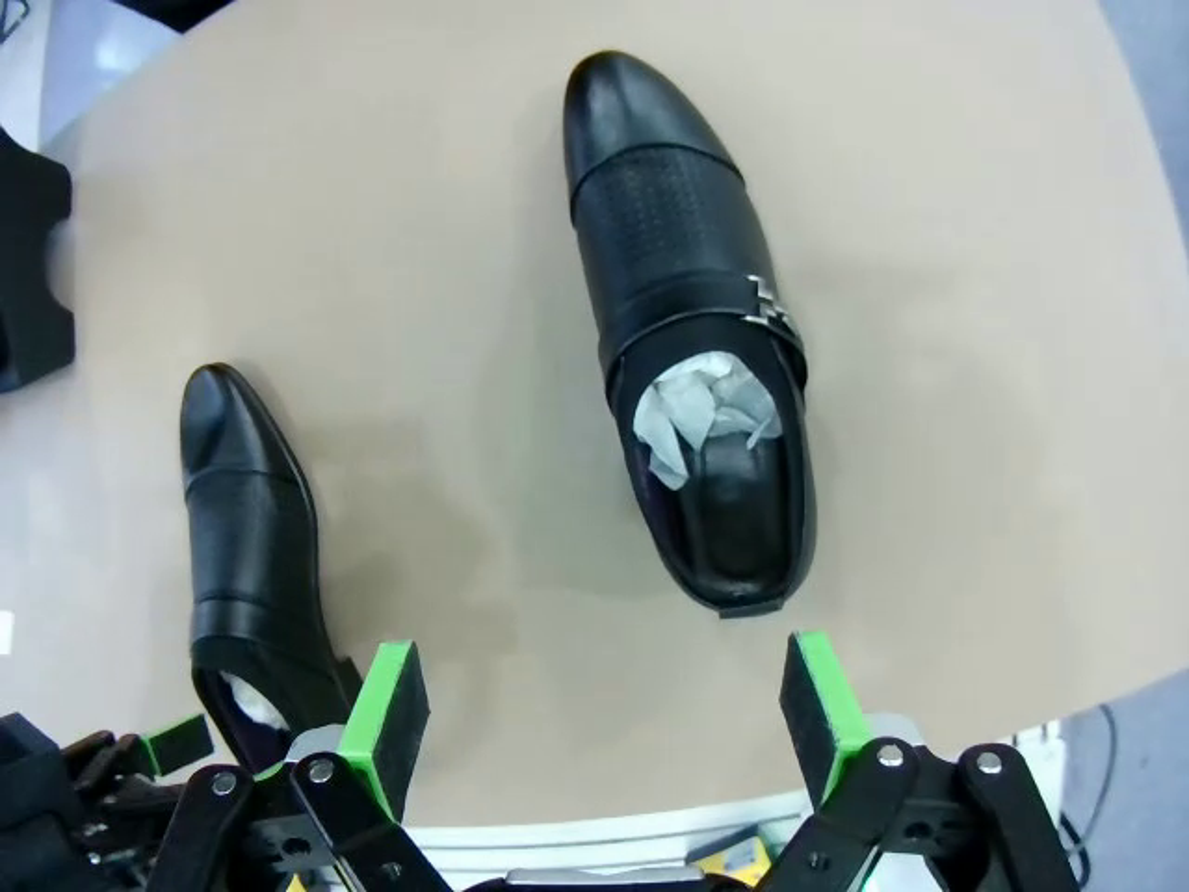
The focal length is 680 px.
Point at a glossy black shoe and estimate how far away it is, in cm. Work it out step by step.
Position in the image: (666, 223)
Endpoints: (601, 348), (783, 312)
Size in pixels = sqrt((783 - 601)^2 + (348 - 312)^2) = 186 px
Physical size: about 7.4 cm
Distance from the camera = focal length * physical size / size in pixels = 680 * 7.4 / 186 = 27.1 cm
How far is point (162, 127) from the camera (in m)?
0.37
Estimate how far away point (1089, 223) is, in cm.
28.6
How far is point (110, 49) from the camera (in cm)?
133.1
